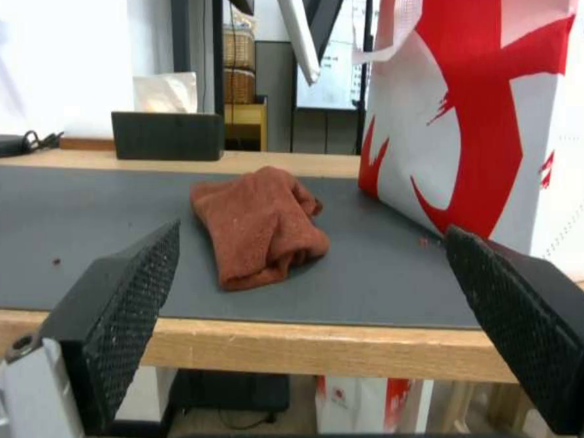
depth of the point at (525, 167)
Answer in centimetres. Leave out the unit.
25.9
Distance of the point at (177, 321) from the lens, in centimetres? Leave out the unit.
21.1
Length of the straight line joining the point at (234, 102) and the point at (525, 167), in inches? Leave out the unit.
90.7
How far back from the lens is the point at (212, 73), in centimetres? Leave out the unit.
131.1
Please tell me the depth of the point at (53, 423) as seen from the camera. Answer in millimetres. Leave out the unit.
60
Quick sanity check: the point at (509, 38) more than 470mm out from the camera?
no
